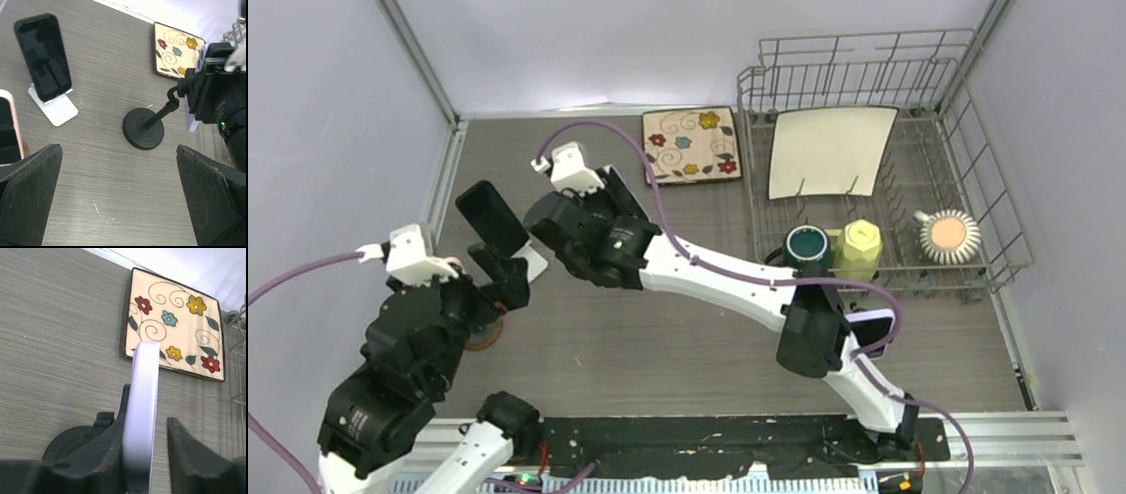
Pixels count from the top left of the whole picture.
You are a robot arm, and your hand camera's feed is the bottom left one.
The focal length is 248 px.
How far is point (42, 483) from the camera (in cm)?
4.0
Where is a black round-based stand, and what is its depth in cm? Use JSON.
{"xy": [70, 441], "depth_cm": 33.1}
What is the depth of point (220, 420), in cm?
46.7
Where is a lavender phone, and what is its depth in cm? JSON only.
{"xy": [142, 406], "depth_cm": 10.8}
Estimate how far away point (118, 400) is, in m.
0.396
